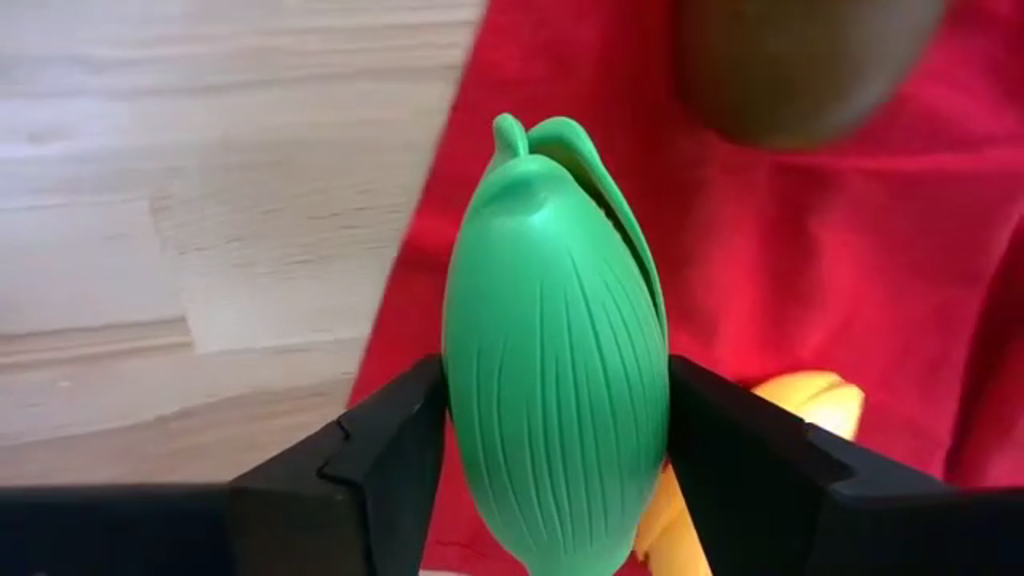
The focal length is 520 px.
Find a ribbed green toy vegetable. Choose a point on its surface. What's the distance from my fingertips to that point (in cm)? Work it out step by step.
Where the fingertips would meet: at (563, 383), depth ≈ 11.0 cm
Ribbed green toy vegetable: at (556, 354), depth ≈ 7.9 cm
Ahead = object depth − fingertip depth = 7.9 − 11.0 = -3.1 cm
Right of the fingertips ≈ -0.4 cm
Down from the fingertips ≈ -1.0 cm
Distance = √(ahead² + right² + down²) = √((-3.1)² + (-0.4)² + (-1.0)²) = 3.3 cm
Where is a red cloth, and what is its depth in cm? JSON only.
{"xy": [840, 250], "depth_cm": 15.5}
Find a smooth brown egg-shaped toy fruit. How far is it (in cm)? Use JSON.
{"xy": [791, 64], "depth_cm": 9.5}
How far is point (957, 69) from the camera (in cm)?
13.2
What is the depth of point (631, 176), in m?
0.138
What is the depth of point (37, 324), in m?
0.127
